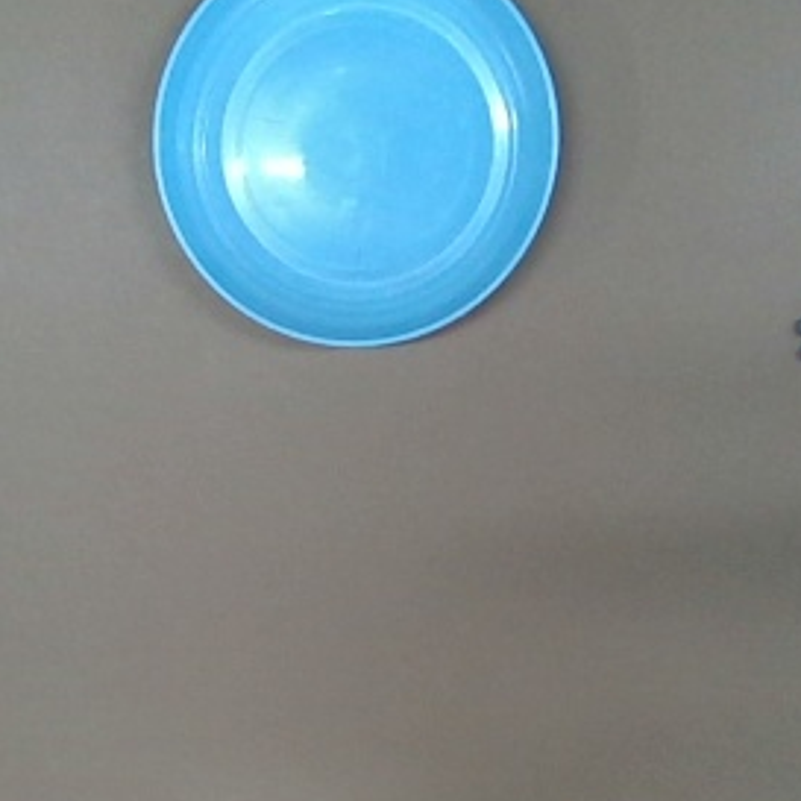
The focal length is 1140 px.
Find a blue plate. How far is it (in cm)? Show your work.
Pixel: (356, 107)
Edges: (156, 137), (556, 137)
Size in the image = 556 - 156 = 400 px
Actual size ≈ 19.6 cm
Depth = focal length · actual size / size in the image = 1140 · 19.6 / 400 = 55.9 cm
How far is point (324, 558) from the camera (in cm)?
62.0
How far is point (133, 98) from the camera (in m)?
0.581
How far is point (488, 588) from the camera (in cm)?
61.9
